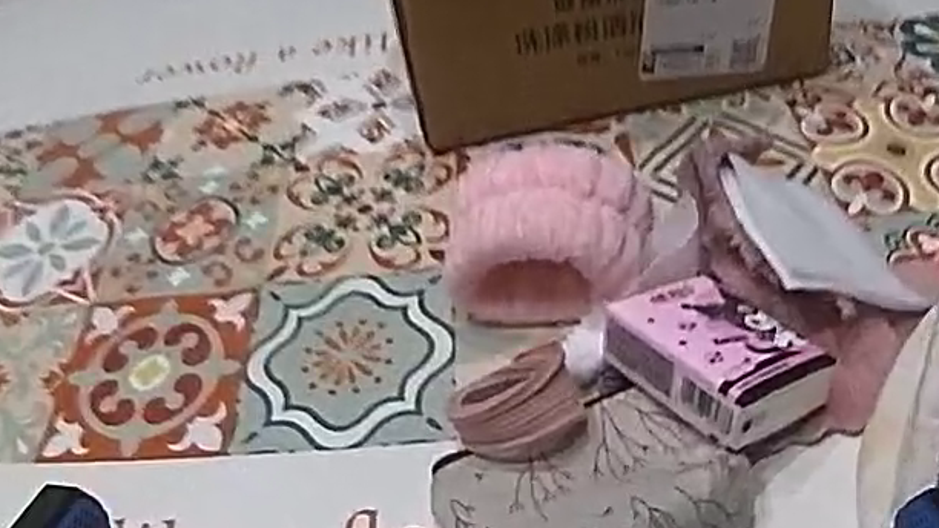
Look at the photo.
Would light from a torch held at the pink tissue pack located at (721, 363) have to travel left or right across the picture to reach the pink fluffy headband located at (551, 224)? left
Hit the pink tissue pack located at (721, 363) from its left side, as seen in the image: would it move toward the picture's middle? no
